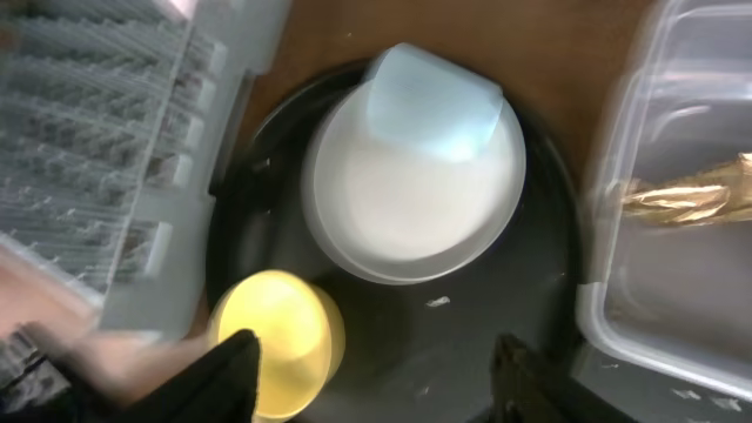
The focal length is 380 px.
gripper to the shiny gold-brown wrapper seen at [693, 193]: go left or go right? Answer in a sentence.
=> The answer is right.
the depth at the shiny gold-brown wrapper seen at [693, 193] (millimetres)? Tell me briefly.
=> Roughly 233 millimetres.
